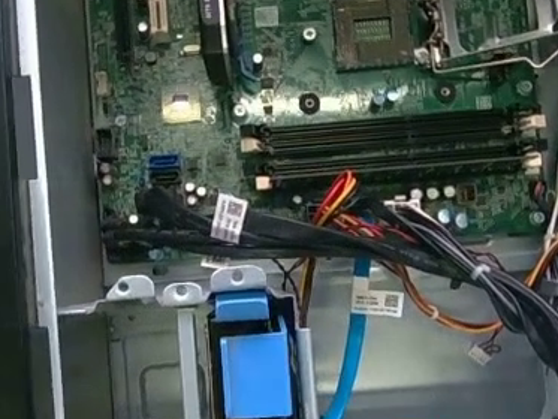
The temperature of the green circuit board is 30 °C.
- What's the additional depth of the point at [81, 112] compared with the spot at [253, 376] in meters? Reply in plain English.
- Measured from the camera, the point at [81, 112] sits behind the spot at [253, 376] by 0.116 m.
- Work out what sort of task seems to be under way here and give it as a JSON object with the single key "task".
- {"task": "assembling or taking apart a desktop computer"}
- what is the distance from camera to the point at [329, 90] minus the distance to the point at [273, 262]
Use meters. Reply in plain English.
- Subtracting the depth of the point at [273, 262] from that of the point at [329, 90] gives 0.056 m.
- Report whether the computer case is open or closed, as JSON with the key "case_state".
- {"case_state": "open"}
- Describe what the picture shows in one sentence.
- The picture looks down into a computer case with a green circuit board, bundles of black and coloured cables, a flat blue cable and a bright blue plastic part near the bottom.
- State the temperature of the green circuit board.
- The green circuit board is at 30 °C.
